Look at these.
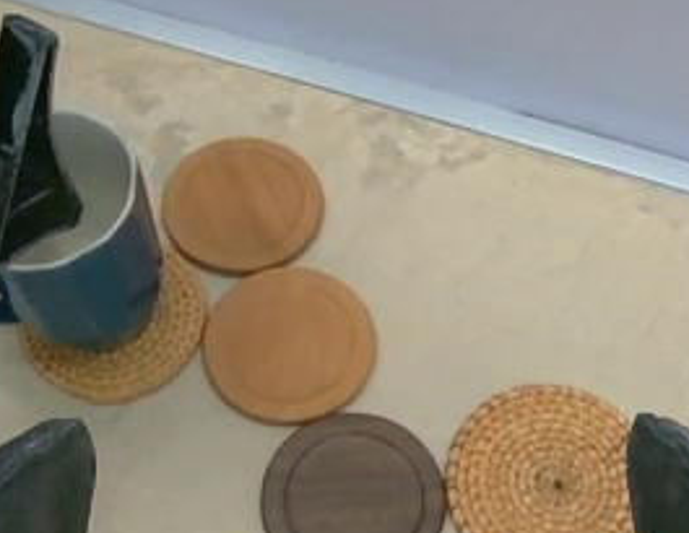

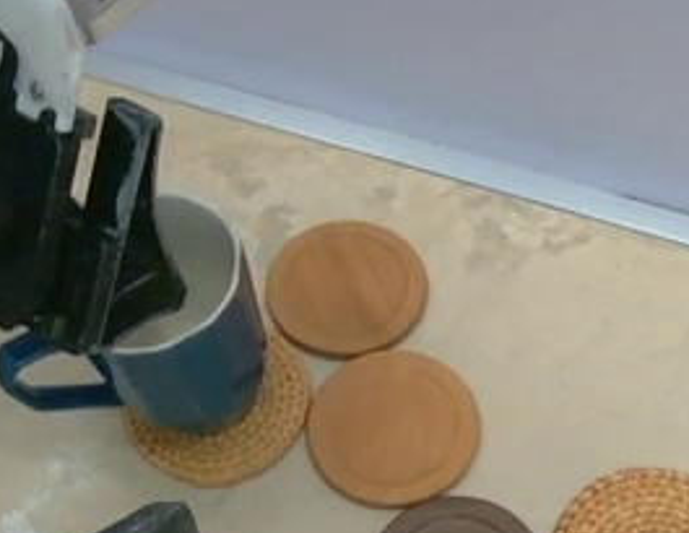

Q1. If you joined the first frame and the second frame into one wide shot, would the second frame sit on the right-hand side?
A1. no

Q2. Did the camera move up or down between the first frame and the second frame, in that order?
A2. up

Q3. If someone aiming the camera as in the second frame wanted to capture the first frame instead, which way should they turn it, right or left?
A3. right

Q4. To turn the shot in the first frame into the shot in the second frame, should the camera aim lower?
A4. no

